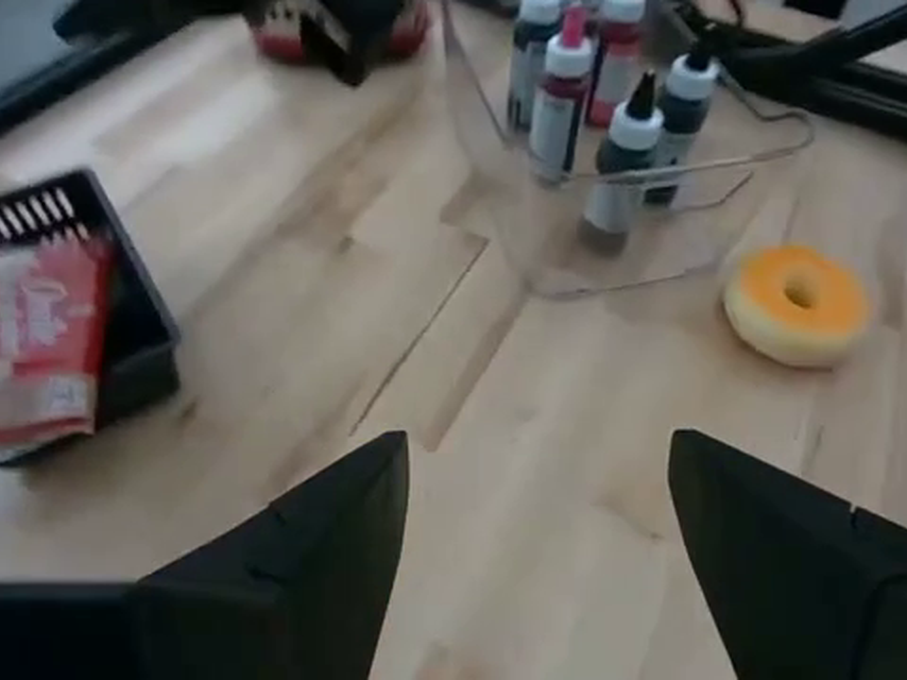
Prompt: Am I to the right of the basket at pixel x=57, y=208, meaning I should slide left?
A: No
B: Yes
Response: B

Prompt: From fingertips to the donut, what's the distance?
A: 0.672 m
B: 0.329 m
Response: B

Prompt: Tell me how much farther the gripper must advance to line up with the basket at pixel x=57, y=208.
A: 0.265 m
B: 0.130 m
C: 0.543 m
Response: A

